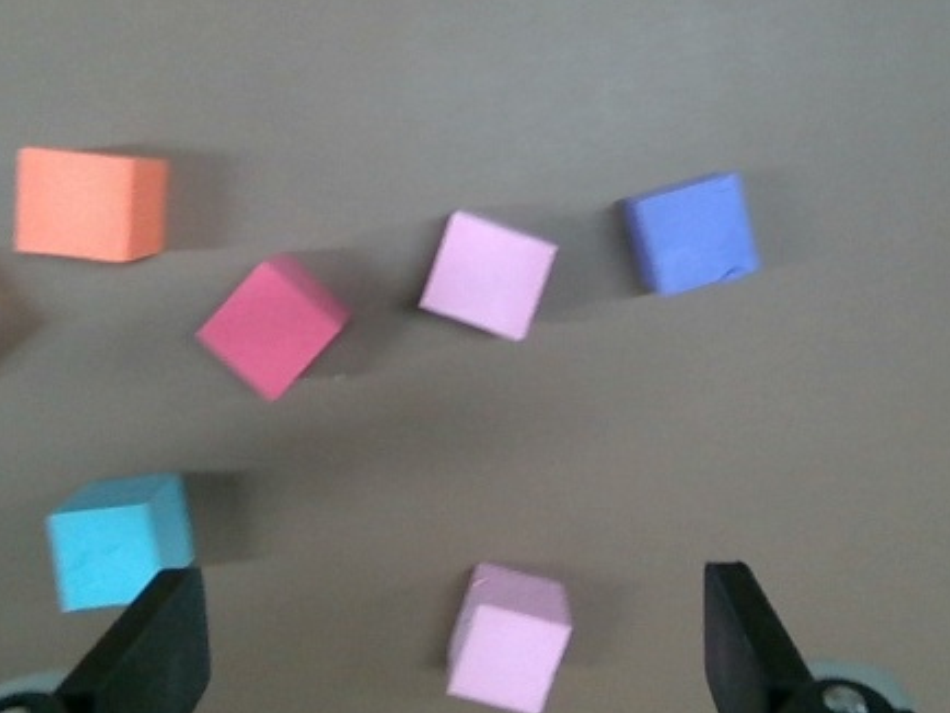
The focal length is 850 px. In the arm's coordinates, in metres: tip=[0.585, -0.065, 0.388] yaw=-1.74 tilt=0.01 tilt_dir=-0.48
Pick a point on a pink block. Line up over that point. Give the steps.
Pink block: at (511, 639)
Where the gripper would land: (486, 308)
Gap right in the picture ~ 0.012 m
Gap up in the picture ~ -0.204 m
Picture right, in the arm's axes = (cos(yaw), sin(yaw)) = (cos(-1.74), sin(-1.74)) = (-0.168, -0.986)
Picture up, in the arm's axes = (-sin(yaw), cos(yaw)) = (0.986, -0.168)
Move = gap right * picture right + gap up * picture up = 0.012 * (-0.168, -0.986) + (-0.204) * (0.986, -0.168) = (-0.203, 0.022) m
Target = tip + move = (0.585, -0.065) + (-0.203, 0.022) = (0.382, -0.043) m
Length of the move = sqrt((-0.203)**2 + 0.022**2) = 0.204 m
Lined up before the move (within 0.02 m)? 0.204 >= 0.02, so no
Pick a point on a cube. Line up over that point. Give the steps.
Cube: at (121, 530)
Where the gripper would land: (486, 308)
Gap right in the picture ~ -0.218 m
Gap up in the picture ~ -0.131 m
Picture right, in the arm's axes = (cos(yaw), sin(yaw)) = (cos(-1.74), sin(-1.74)) = (-0.168, -0.986)
Picture up, in the arm's axes = (-sin(yaw), cos(yaw)) = (0.986, -0.168)
Move = gap right * picture right + gap up * picture up = -0.218 * (-0.168, -0.986) + (-0.131) * (0.986, -0.168) = (-0.093, 0.237) m
Target = tip + move = (0.585, -0.065) + (-0.093, 0.237) = (0.492, 0.172) m
Length of the move = sqrt((-0.093)**2 + 0.237**2) = 0.255 m
Lined up before the move (within 0.02 m)? 0.255 >= 0.02, so no
